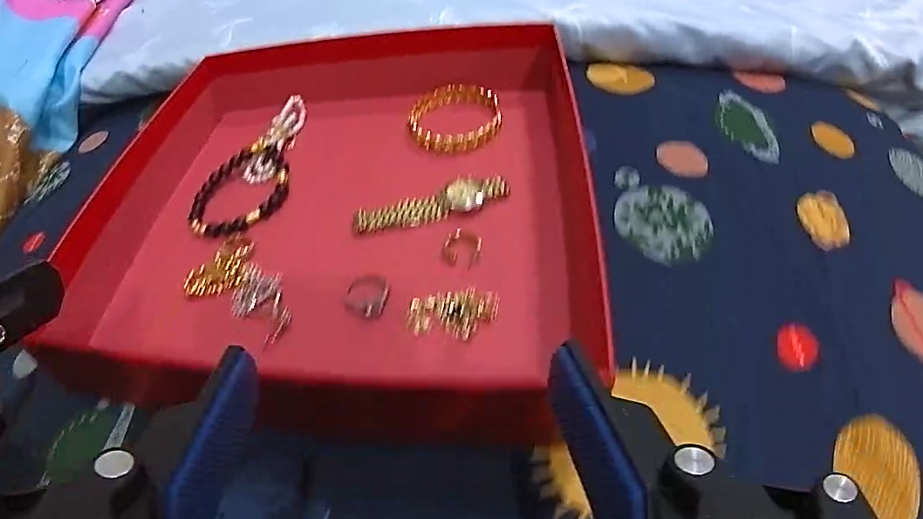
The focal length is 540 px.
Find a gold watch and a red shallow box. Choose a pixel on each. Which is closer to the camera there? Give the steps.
Gold watch: at (466, 194), depth ≈ 26.7 cm
Red shallow box: at (126, 336), depth ≈ 24.1 cm
Depths: 24.1 < 26.7
Closer to the camera: red shallow box
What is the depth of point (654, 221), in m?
0.242
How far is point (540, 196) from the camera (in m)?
0.266
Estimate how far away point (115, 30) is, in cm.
47.3
